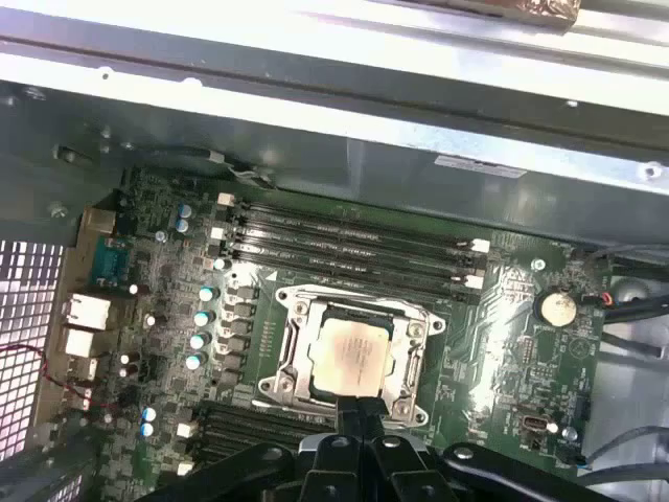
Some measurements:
Behind the point at x=150, y=93, at a greater camera distance, sits the point at x=204, y=368, by 150 millimetres.
The point at x=603, y=73 is more remote from the camera than the point at x=530, y=485 by 180 millimetres.
Of the point at x=478, y=197 and the point at x=218, y=389, the camera is farther from the point at x=218, y=389.
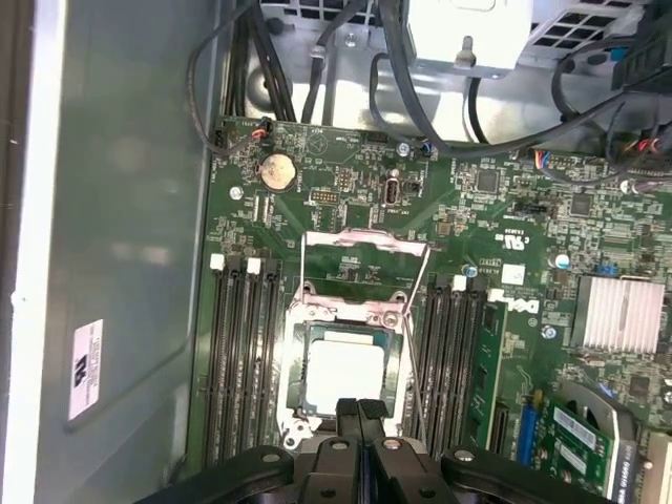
Behind the point at x=137, y=122, at a greater camera distance, sits the point at x=212, y=93, by 85 millimetres.
The point at x=320, y=39 is more remote from the camera than the point at x=569, y=424 by 38 millimetres.
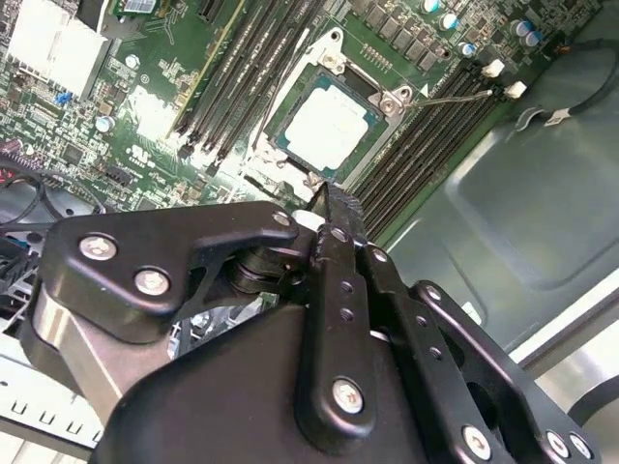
Behind the point at x=274, y=420, at a greater camera distance, sits the point at x=330, y=188, by 102 millimetres.
The point at x=523, y=78 is more remote from the camera than the point at x=363, y=286 by 143 millimetres.
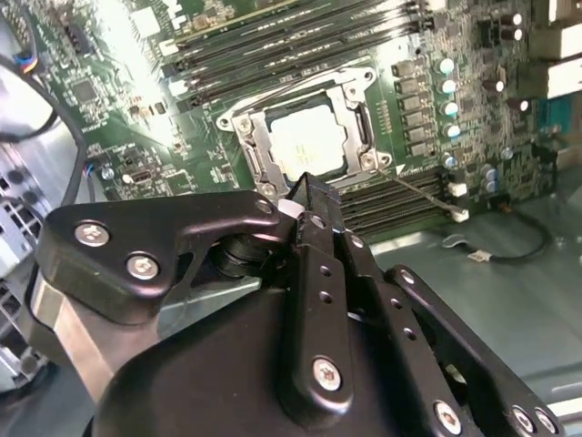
Behind the point at x=317, y=327, at a greater camera distance, sits the point at x=469, y=187, by 185 millimetres.
